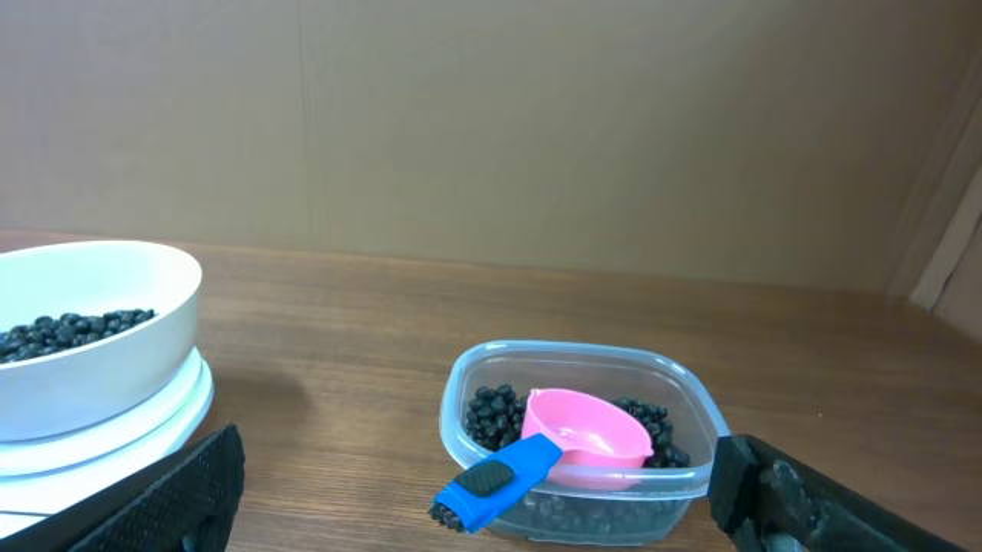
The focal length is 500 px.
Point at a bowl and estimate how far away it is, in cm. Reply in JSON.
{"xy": [69, 388], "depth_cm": 26.0}
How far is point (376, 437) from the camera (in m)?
0.354
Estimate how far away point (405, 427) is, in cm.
36.6
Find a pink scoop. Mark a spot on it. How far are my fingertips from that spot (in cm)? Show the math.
Where the fingertips would meet: at (484, 457), depth: about 9.5 cm
Pink scoop: at (602, 437), depth: about 30.8 cm
Ahead = object depth - fingertip depth = 30.8 - 9.5 = 21.3 cm
Right of the fingertips: about 7.2 cm
Down from the fingertips: about 6.6 cm
Distance = sqrt(ahead^2 + right^2 + down^2) = sqrt(21.3^2 + 7.2^2 + 6.6^2) = 23.4 cm
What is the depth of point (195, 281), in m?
0.331
